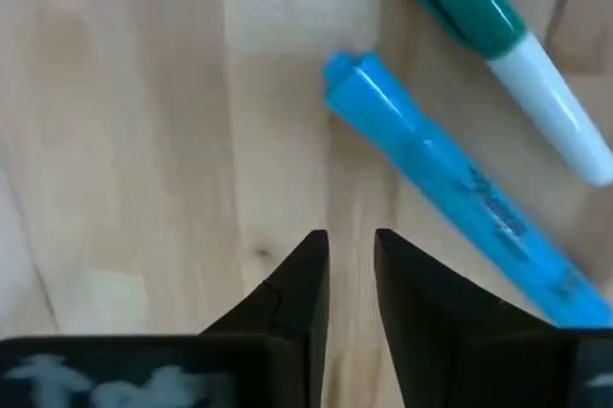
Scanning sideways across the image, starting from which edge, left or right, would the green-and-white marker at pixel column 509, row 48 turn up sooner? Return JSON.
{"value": "right"}
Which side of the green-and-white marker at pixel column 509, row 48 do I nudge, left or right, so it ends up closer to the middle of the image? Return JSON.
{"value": "right"}
